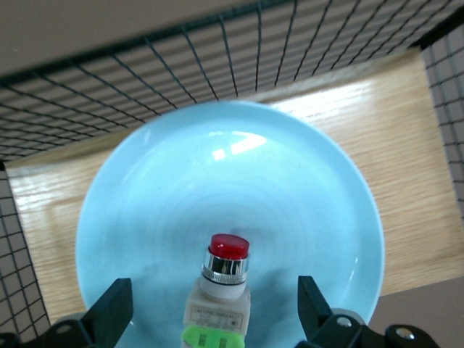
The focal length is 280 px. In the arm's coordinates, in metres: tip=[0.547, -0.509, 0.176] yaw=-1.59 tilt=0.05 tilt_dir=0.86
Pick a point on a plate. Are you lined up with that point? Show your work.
Plate: at (290, 188)
Going straight down, the gripper lands at: (216, 283)
Offset right in the picture: about 0.048 m
Offset up in the picture: about 0.052 m
Picture right, in the arm's axes = (cos(yaw), sin(yaw)) = (cos(-1.59), sin(-1.59)) = (-0.019, -1.000)
Picture up, in the arm's axes = (-sin(yaw), cos(yaw)) = (1.000, -0.019)
Move = offset right * picture right + offset up * picture up = 0.048 * (-0.019, -1.000) + 0.052 * (1.000, -0.019) = (0.051, -0.049) m
Target = tip + move = (0.547, -0.509) + (0.051, -0.049) = (0.598, -0.558) m
Distance to move = sqrt(0.051^2 + (-0.049)^2) = 0.071 m
Lined up (within 0.02 m)? 0.071 >= 0.02, so no
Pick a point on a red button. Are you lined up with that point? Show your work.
Red button: at (228, 247)
Going straight down, the gripper lands at: (216, 283)
Offset right in the picture: about 0.008 m
Offset up in the picture: about 0.021 m
Picture right, in the arm's axes = (cos(yaw), sin(yaw)) = (cos(-1.59), sin(-1.59)) = (-0.019, -1.000)
Picture up, in the arm's axes = (-sin(yaw), cos(yaw)) = (1.000, -0.019)
Move = offset right * picture right + offset up * picture up = 0.008 * (-0.019, -1.000) + 0.021 * (1.000, -0.019) = (0.021, -0.008) m
Target = tip + move = (0.547, -0.509) + (0.021, -0.008) = (0.568, -0.517) m
Distance to move = sqrt(0.021^2 + (-0.008)^2) = 0.022 m
Lined up (within 0.02 m)? 0.022 >= 0.02, so no
